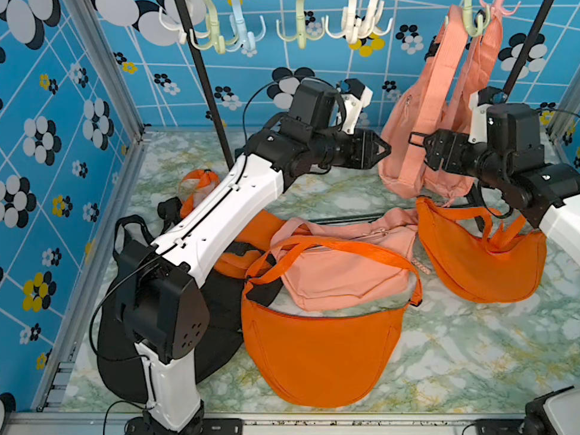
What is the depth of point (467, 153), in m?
0.700
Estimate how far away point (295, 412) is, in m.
0.789
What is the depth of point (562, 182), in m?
0.551
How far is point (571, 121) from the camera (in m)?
1.196
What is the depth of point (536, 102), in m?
1.195
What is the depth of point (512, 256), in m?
0.952
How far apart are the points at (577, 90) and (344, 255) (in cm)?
75.2
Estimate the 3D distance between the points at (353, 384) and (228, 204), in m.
0.462
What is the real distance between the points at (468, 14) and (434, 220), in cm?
42.5
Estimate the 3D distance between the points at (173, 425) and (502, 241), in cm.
73.4
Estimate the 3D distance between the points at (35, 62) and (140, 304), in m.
0.607
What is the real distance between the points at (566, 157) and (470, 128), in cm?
68.2
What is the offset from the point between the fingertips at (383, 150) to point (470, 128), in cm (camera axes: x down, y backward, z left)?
-3.2, 8.6, -12.8
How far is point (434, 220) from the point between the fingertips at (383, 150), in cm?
24.2
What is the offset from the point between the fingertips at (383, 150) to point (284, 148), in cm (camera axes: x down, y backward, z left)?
0.6, 19.9, 16.3
